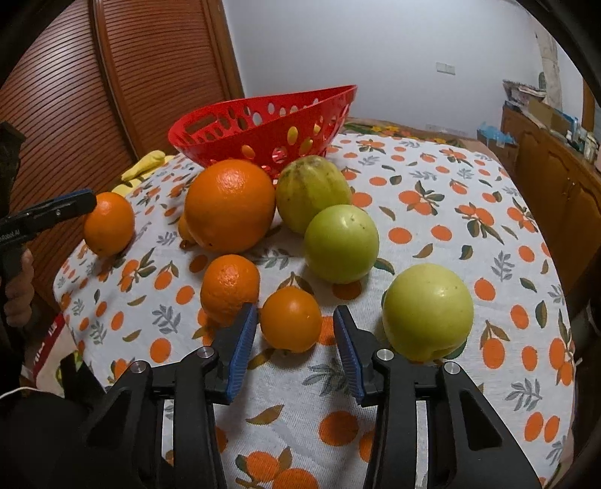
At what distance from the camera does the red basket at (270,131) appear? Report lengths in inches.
6.9 in.
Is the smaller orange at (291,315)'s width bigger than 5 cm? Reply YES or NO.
NO.
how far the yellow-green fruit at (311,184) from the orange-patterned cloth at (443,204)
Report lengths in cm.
15.0 cm.
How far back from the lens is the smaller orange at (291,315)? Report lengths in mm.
112 mm.
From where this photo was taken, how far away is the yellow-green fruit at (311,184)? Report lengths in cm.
15.8 cm.
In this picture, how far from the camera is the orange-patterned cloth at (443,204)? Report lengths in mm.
202 mm.
